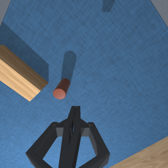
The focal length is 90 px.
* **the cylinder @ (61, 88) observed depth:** 20 cm
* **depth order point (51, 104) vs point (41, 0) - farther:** point (51, 104)
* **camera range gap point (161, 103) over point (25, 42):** 6 cm
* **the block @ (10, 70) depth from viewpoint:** 20 cm
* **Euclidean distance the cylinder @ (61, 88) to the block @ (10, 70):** 12 cm
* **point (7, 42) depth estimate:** 22 cm
